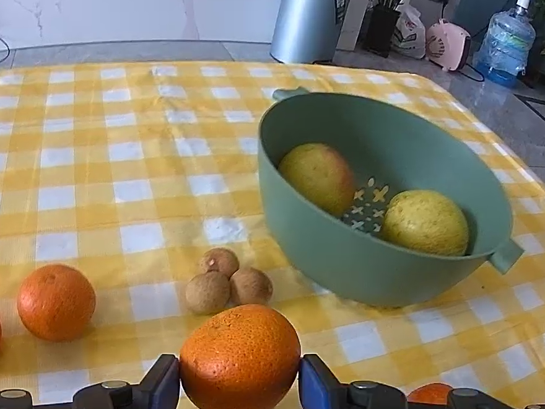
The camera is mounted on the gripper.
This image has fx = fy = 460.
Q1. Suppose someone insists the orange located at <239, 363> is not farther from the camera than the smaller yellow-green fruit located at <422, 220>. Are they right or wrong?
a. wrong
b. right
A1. b. right

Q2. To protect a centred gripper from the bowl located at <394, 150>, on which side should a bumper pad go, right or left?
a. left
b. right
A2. b. right

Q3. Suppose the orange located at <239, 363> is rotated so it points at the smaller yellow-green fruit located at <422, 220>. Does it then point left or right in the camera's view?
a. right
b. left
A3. a. right

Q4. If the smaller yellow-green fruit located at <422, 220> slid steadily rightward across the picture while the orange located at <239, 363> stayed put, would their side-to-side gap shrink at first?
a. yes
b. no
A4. b. no

